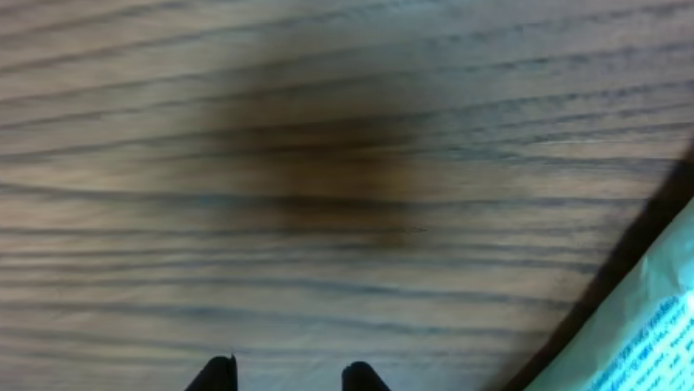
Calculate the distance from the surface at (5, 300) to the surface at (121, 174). 2.0in.
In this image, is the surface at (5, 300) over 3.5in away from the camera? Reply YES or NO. YES.
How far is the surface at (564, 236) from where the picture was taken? 4.9in.
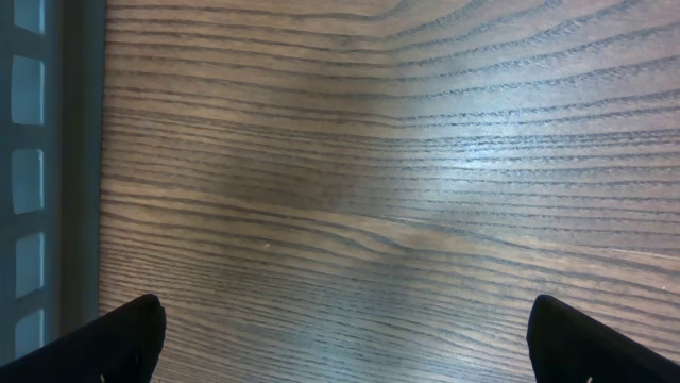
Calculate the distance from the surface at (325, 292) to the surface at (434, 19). 5.8in.
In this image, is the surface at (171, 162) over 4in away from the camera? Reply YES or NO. YES.
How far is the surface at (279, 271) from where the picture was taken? 7.4in.
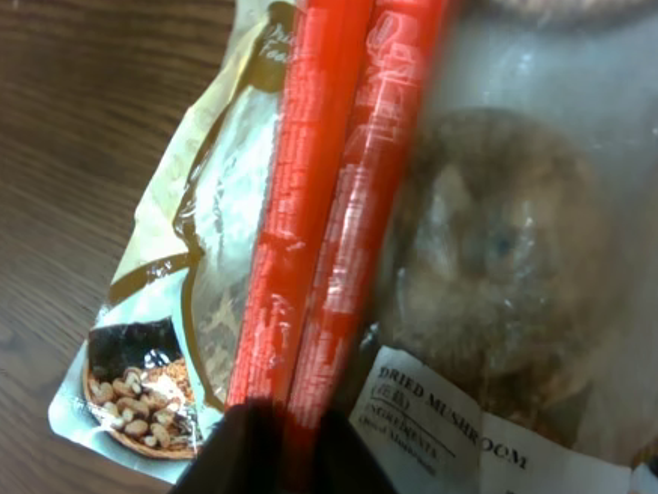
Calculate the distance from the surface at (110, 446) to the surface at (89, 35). 5.5in.
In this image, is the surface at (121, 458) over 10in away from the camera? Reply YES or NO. NO.
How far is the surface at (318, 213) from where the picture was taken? 3.3in.
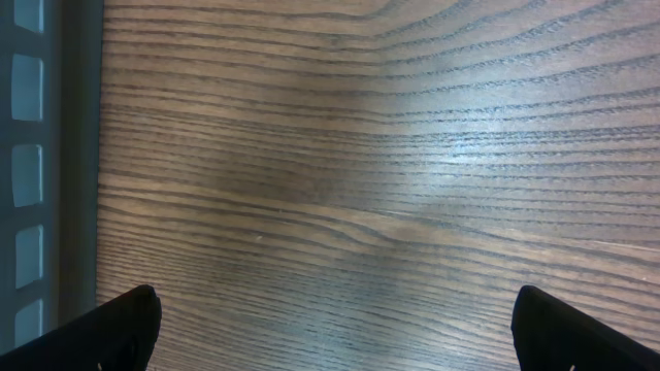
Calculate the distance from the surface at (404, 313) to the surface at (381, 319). 0.5in.
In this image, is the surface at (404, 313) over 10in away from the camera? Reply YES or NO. NO.
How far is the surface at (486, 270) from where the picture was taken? 6.8in.
